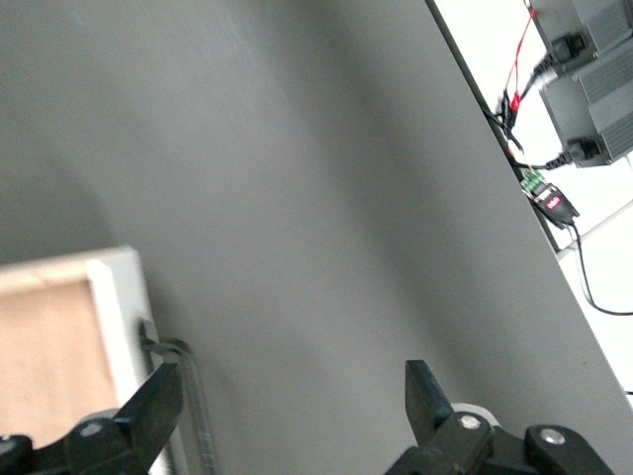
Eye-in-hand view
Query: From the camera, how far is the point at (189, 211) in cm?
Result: 42.8 cm
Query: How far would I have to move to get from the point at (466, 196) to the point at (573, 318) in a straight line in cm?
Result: 24.3 cm
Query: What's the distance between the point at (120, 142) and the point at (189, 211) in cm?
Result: 10.1 cm
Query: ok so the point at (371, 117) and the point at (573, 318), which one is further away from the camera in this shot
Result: the point at (573, 318)
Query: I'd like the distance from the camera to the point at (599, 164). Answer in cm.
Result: 50.4 cm
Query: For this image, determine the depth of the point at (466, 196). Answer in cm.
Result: 48.4 cm
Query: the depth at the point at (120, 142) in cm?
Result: 40.7 cm
